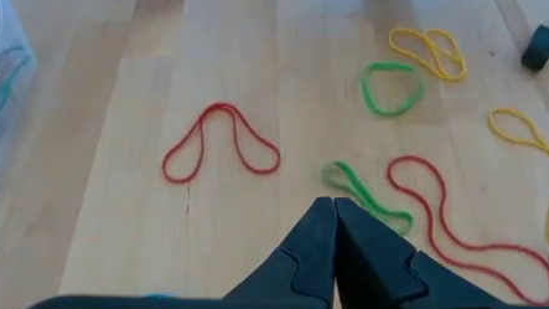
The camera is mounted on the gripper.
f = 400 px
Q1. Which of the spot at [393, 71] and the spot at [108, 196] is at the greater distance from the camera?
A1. The spot at [393, 71]

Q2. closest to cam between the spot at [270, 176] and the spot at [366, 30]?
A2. The spot at [270, 176]

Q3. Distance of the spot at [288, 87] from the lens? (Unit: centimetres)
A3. 34.7 centimetres

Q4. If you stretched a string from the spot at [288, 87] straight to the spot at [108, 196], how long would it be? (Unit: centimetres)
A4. 16.8 centimetres

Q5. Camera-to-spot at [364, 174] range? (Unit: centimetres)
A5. 30.4 centimetres

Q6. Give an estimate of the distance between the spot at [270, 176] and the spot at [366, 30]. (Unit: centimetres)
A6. 18.9 centimetres

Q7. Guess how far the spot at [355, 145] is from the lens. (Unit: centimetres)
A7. 31.8 centimetres

